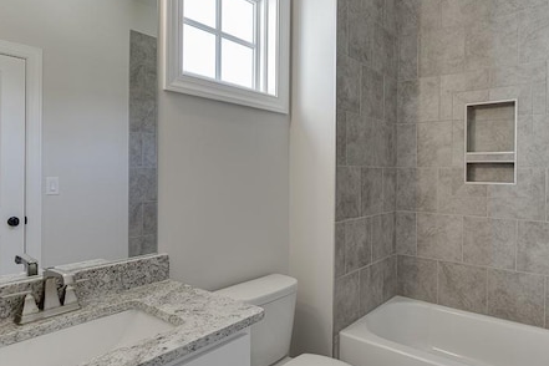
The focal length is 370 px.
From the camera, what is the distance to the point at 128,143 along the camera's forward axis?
4.74 feet

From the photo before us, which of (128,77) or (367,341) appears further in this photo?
(367,341)

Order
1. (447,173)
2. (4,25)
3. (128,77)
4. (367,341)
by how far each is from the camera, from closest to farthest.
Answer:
1. (4,25)
2. (128,77)
3. (367,341)
4. (447,173)

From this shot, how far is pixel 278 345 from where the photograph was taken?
1.77 meters

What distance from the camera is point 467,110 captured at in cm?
214

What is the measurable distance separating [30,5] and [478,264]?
2.42 m

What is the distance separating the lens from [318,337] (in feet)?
6.55

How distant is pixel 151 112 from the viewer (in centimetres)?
150

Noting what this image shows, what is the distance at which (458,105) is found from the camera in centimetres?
216

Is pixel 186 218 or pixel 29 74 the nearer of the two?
pixel 29 74

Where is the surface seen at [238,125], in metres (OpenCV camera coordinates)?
(-0.17, -0.29, 1.84)

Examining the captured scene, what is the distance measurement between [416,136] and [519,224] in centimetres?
81

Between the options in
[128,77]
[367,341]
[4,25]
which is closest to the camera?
[4,25]

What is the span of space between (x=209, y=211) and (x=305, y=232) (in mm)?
596

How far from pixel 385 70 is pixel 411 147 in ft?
1.77

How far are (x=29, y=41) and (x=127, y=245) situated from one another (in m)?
0.74

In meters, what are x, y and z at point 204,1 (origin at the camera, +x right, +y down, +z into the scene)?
(-0.33, -0.88, 1.81)

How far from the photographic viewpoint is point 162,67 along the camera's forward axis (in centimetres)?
152

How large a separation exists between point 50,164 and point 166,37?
2.13ft

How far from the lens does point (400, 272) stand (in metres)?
2.46

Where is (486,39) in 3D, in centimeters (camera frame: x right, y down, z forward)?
(127, -86, 204)

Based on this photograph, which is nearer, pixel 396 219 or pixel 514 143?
pixel 514 143

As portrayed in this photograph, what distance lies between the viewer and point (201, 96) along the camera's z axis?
166cm
